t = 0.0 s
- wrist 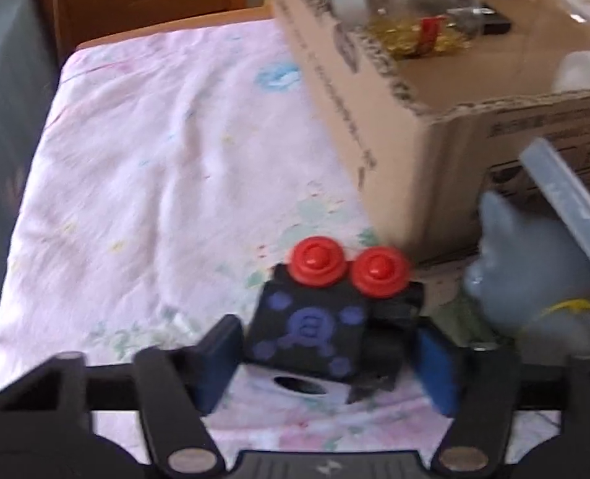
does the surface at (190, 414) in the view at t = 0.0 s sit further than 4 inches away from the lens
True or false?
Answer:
False
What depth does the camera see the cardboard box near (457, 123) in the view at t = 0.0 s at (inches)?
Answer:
4.8 inches
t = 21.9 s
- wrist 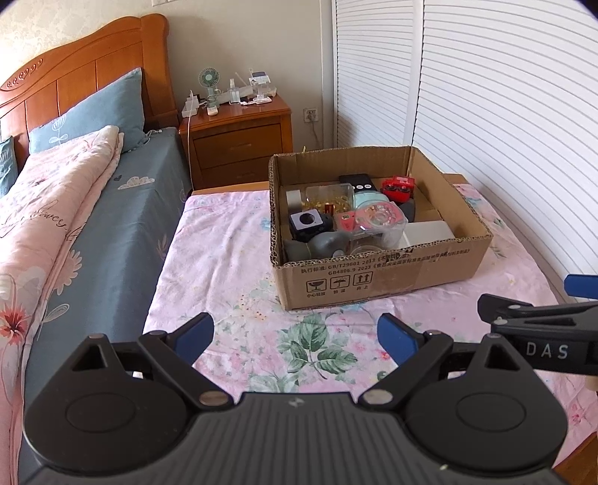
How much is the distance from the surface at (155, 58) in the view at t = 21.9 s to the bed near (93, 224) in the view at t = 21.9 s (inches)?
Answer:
33.6 inches
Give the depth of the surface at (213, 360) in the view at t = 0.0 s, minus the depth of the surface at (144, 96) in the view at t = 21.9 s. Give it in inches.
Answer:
-34.6 inches
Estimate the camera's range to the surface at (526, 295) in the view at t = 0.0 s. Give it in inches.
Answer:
5.1 inches
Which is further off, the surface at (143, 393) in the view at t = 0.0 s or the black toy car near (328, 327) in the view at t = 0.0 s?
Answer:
The black toy car near (328, 327) in the view at t = 0.0 s
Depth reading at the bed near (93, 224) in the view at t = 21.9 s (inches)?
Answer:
23.9 inches
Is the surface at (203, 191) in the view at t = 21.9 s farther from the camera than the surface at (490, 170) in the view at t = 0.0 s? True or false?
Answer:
True
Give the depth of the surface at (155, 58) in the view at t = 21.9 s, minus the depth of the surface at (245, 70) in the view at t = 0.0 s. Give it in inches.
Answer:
24.5 inches
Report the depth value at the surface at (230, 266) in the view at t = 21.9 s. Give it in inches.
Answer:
14.3 inches
